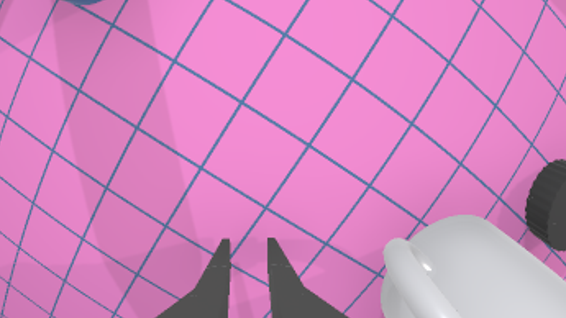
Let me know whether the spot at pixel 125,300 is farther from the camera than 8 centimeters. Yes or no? yes
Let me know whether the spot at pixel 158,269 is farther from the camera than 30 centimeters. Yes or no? no
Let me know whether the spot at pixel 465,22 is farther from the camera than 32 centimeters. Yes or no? no
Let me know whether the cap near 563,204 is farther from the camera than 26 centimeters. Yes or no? no
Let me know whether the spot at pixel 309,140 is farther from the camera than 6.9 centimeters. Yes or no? yes
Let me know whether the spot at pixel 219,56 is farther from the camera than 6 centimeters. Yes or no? yes
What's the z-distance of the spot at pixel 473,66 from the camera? roughly 14.6 centimeters
